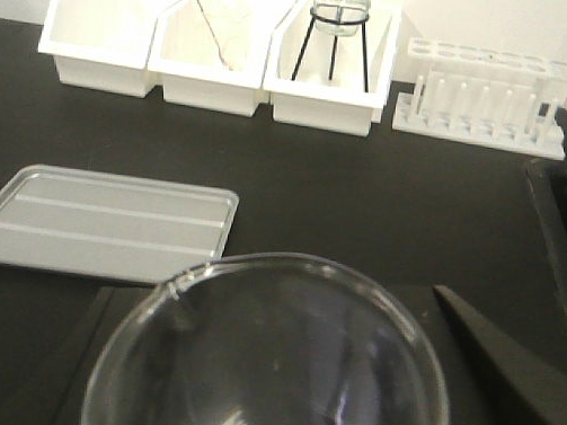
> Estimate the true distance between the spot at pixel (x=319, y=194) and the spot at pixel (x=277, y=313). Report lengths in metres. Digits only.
0.512
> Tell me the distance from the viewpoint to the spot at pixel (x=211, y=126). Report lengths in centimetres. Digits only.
72.3
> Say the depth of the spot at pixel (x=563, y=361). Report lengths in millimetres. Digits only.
460
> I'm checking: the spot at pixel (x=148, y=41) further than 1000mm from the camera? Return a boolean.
false
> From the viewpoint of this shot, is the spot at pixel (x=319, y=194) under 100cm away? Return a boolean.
true
